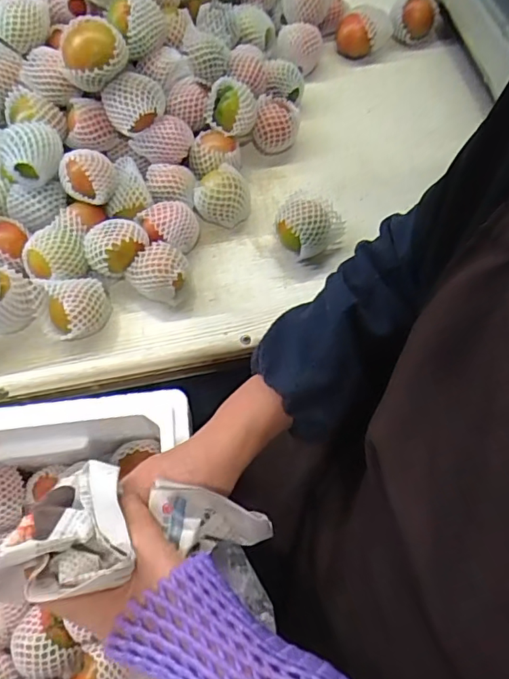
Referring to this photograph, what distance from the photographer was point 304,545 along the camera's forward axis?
0.54 metres

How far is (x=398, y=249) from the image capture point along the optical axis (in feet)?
1.39

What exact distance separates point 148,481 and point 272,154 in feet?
1.40

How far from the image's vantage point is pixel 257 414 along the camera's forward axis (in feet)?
1.39

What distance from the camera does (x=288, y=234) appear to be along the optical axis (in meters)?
0.55

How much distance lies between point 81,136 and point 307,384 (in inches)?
15.02

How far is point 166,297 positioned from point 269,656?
1.097 ft

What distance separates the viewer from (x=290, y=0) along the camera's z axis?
670mm

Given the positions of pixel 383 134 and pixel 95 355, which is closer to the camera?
pixel 95 355

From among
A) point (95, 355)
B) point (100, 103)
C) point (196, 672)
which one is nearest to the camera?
point (196, 672)

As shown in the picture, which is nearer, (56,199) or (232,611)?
(232,611)

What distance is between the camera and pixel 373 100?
0.68m

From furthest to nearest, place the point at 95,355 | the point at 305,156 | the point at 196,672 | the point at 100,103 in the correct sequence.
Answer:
the point at 305,156 > the point at 100,103 > the point at 95,355 > the point at 196,672

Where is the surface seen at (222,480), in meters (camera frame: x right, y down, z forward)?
(-0.024, 0.107, 0.399)

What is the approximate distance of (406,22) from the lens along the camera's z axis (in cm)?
70.8

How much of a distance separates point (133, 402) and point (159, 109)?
0.32m

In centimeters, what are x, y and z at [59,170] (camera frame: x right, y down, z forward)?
(-19.6, -17.0, 53.2)

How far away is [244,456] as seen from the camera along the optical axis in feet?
1.35

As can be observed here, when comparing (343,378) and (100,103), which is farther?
(100,103)

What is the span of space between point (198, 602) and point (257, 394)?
6.47 inches

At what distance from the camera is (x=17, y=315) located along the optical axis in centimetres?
51.9

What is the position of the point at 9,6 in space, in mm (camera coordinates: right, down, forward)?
(-270, -366, 583)

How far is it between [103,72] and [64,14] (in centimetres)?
12.7
